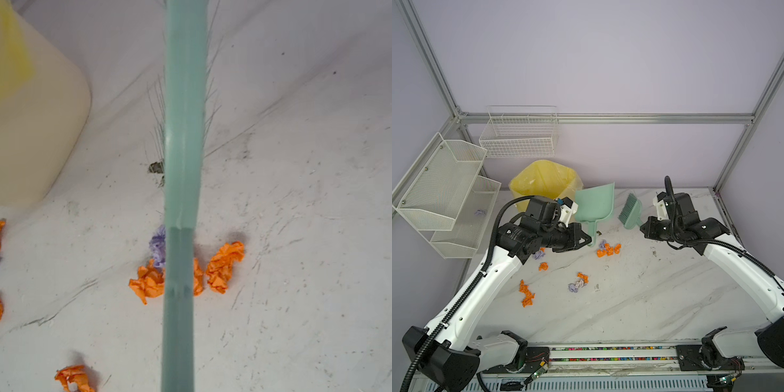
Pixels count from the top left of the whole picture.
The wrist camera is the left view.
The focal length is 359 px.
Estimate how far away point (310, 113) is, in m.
0.312
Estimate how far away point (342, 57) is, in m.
0.308
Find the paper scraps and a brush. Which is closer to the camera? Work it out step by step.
Paper scraps: pixel (223, 266), depth ~ 31.3 cm
Brush: pixel (182, 132), depth ~ 9.0 cm
Compare the depths: 9.0 < 31.3
Closer to the camera: brush
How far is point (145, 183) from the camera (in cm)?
37.9
